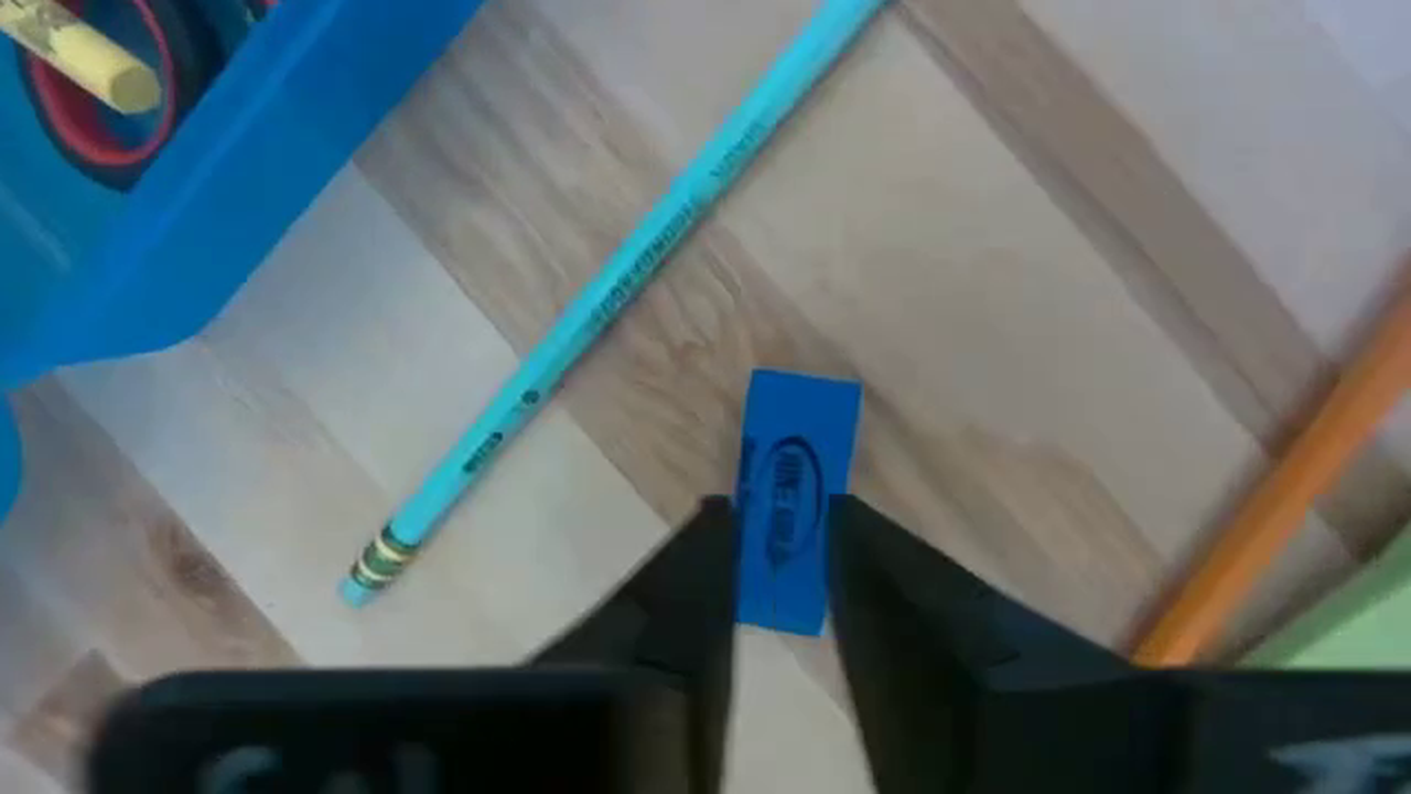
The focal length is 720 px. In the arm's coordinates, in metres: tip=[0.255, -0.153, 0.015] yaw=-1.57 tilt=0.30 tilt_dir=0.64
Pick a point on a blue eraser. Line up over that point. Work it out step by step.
Blue eraser: pixel (788, 501)
Going straight down, the gripper lands at: (786, 503)
Error right in the image ~ 0.000 m
Error up in the image ~ 0.000 m
Image right, in the arm's axes = (cos(yaw), sin(yaw)) = (cos(-1.57), sin(-1.57)) = (0.001, -1.000)
Image up, in the arm's axes = (-sin(yaw), cos(yaw)) = (1.000, 0.001)
Move = error right * image right + error up * image up = 0.000 * (0.001, -1.000) + 0.000 * (1.000, 0.001) = (0.000, 0.000) m
Target = tip + move = (0.255, -0.153) + (0.000, 0.000) = (0.255, -0.153) m
Length of the move = sqrt(0.000**2 + 0.000**2) = 0.000 m
Already lined up (within 0.02 m)? 0.000 < 0.02, so yes
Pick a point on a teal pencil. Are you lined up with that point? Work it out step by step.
Teal pencil: pixel (618, 296)
Going straight down, the gripper lands at: (786, 503)
Error right in the image ~ -0.032 m
Error up in the image ~ 0.036 m
Image right, in the arm's axes = (cos(yaw), sin(yaw)) = (cos(-1.57), sin(-1.57)) = (0.001, -1.000)
Image up, in the arm's axes = (-sin(yaw), cos(yaw)) = (1.000, 0.001)
Move = error right * image right + error up * image up = -0.032 * (0.001, -1.000) + 0.036 * (1.000, 0.001) = (0.036, 0.032) m
Target = tip + move = (0.255, -0.153) + (0.036, 0.032) = (0.291, -0.121) m
Length of the move = sqrt(0.036**2 + 0.032**2) = 0.048 m
Lined up (within 0.02 m)? 0.048 >= 0.02, so no
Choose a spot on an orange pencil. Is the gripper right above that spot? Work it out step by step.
Orange pencil: pixel (1295, 484)
Going straight down, the gripper lands at: (786, 503)
Error right in the image ~ 0.084 m
Error up in the image ~ 0.004 m
Image right, in the arm's axes = (cos(yaw), sin(yaw)) = (cos(-1.57), sin(-1.57)) = (0.001, -1.000)
Image up, in the arm's axes = (-sin(yaw), cos(yaw)) = (1.000, 0.001)
Move = error right * image right + error up * image up = 0.084 * (0.001, -1.000) + 0.004 * (1.000, 0.001) = (0.004, -0.084) m
Target = tip + move = (0.255, -0.153) + (0.004, -0.084) = (0.259, -0.237) m
Length of the move = sqrt(0.004**2 + (-0.084)**2) = 0.084 m
Lined up (within 0.02 m)? 0.084 >= 0.02, so no
